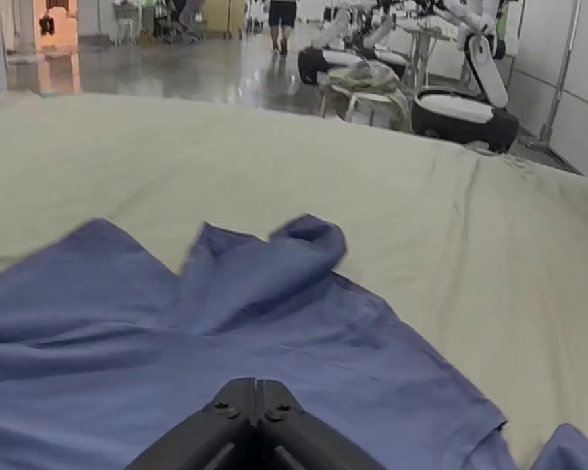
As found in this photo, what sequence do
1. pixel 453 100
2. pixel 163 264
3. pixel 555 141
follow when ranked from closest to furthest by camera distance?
pixel 163 264, pixel 453 100, pixel 555 141

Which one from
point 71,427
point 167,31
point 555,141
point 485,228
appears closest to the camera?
point 71,427

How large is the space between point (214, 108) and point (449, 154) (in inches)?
23.03

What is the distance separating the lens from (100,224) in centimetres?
39.7

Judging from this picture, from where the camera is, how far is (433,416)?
0.869 ft

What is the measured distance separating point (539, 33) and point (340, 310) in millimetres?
3920

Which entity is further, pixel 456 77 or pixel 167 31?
pixel 167 31

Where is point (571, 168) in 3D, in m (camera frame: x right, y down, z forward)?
(2.173, -0.491, 2.485)

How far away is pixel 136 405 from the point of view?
9.37 inches

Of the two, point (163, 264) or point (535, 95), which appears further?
point (535, 95)

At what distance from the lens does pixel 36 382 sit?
0.748 ft

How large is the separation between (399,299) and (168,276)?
0.231 metres

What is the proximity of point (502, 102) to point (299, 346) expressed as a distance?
254.8 centimetres

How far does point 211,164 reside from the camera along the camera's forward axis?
609 millimetres

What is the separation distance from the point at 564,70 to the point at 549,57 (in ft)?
0.982

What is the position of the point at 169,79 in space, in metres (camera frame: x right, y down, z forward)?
(-1.265, -1.616, 3.630)

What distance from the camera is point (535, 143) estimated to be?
112.31 inches

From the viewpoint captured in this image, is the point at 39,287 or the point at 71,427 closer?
the point at 71,427

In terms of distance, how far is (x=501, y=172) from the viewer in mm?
802

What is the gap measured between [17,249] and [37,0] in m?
8.138

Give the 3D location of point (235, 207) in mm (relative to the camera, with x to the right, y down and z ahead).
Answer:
(-76, -36, 495)

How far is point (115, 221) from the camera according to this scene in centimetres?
42.9

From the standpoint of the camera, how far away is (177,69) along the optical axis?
4.122 m
